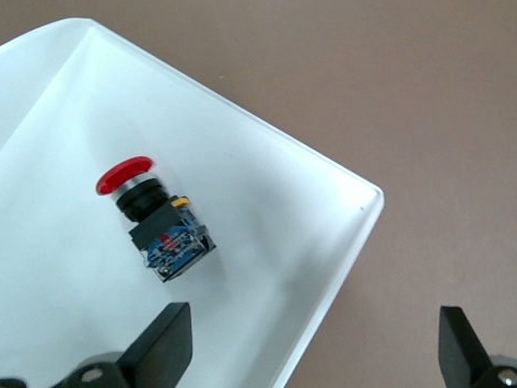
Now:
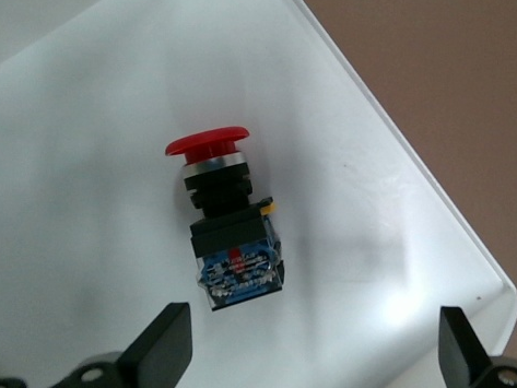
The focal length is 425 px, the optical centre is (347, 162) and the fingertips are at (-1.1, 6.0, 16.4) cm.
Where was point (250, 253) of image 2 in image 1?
[174, 234]
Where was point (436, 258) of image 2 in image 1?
[321, 191]
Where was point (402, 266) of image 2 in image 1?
[298, 204]
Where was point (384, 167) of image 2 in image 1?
[259, 146]
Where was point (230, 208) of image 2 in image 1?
[151, 210]
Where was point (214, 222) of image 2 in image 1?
[143, 223]
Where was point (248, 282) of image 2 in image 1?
[180, 253]
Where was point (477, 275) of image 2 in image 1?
[355, 193]
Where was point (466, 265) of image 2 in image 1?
[344, 189]
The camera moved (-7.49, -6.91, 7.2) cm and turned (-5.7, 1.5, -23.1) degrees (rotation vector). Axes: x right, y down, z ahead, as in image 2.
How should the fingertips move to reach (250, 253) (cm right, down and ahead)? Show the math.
Same point in image 1: (174, 234)
Lens distortion: small
With the camera's turn undone = (174, 234) rotated by (5.7, -1.5, 23.1) degrees = (156, 117)
Disparity in y = 117 − 253 = -136 px
Pixels from centre = 117 − 162 = -45 px
Depth = (focal length × move down − pixels from centre × move ahead) ÷ disparity = (425 × (-6.91) − (-45) × 7.2) ÷ (-136) = (-2936.75 − (-324)) ÷ (-136) = -2612.75 ÷ (-136) = 19.2 cm
Right of the camera = (x − centre x) × depth ÷ focal length = (250 − 347) × 19.2 ÷ 425 = -4.4 cm
Down from the camera = (y − centre y) × depth ÷ focal length = (253 − 162) × 19.2 ÷ 425 = 4.1 cm
From the fingertips = (right, down, depth) − fingertips = (-4.4, 4.1, 19.2) − (-1.1, 6.0, 16.4) = (-3.3, -1.9, 2.8) cm
If I closed now, would that point be between the fingertips? no
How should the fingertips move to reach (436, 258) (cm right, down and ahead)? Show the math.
Same point in image 1: (321, 191)
Lens distortion: small
With the camera's turn undone = (321, 191) rotated by (5.7, -1.5, 23.1) degrees = (309, 135)
Disparity in x = 309 − 436 = -127 px
Pixels from centre = 309 − 347 = -38 px
Depth = (focal length × move right − pixels from centre × move ahead) ÷ disparity = (425 × (-7.49) − (-38) × 7.2) ÷ (-127) = (-3183.25 − (-273.6)) ÷ (-127) = -2909.65 ÷ (-127) = 22.9 cm
Right of the camera = (x − centre x) × depth ÷ focal length = (436 − 347) × 22.9 ÷ 425 = 4.8 cm
Down from the camera = (y − centre y) × depth ÷ focal length = (258 − 162) × 22.9 ÷ 425 = 5.2 cm
From the fingertips = (right, down, depth) − fingertips = (4.8, 5.2, 22.9) − (-1.1, 6.0, 16.4) = (5.9, -0.8, 6.5) cm
If I closed now, would that point be between the fingertips? no
